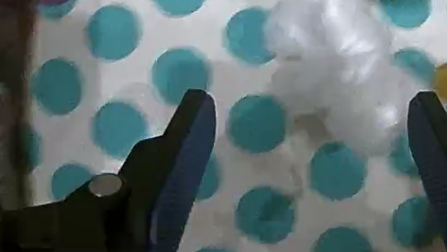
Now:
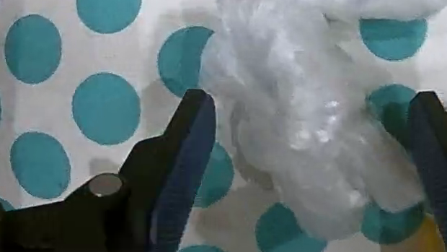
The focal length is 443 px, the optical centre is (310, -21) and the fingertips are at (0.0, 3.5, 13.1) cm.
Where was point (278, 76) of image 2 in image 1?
[330, 33]
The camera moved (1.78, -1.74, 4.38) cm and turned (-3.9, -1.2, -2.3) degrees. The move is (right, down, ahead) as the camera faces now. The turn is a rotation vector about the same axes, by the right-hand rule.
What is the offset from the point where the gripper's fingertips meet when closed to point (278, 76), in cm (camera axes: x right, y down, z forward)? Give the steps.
Match in image 1: (330, 33)
Lens distortion: small
Corrected for the turn = (330, 33) rotated by (3.9, 1.2, 2.3) degrees = (338, 4)
Disparity in y = 4 − 76 = -72 px
Pixels from centre = 4 − (-21) = 25 px
Depth = (focal length × move down − pixels from centre × move ahead) / disparity = (443 × (-1.74) − 25 × 4.38) / (-72) = (-770.82 − 109.5) / (-72) = -880.32 / (-72) = 12.2 cm
Right of the camera = (x − centre x) × depth / focal length = (278 − 310) × 12.2 / 443 = -0.9 cm
Down from the camera = (y − centre y) × depth / focal length = (76 − (-21)) × 12.2 / 443 = 2.7 cm
Offset = (right, down, depth) − fingertips = (-0.9, 2.7, 12.2) − (0.0, 3.5, 13.1) = (-0.9, -0.8, -0.9) cm
Between the fingers? yes
